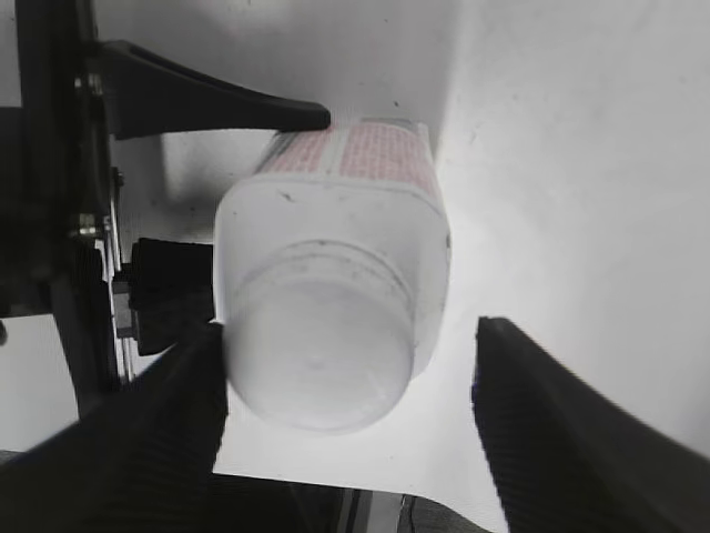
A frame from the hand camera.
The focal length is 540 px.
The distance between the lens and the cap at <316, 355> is 4.1 in.
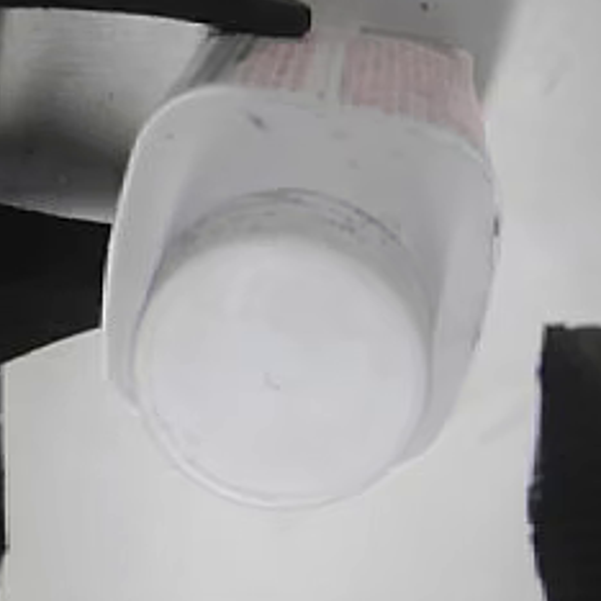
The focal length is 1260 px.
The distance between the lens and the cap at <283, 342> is 6.3 in.
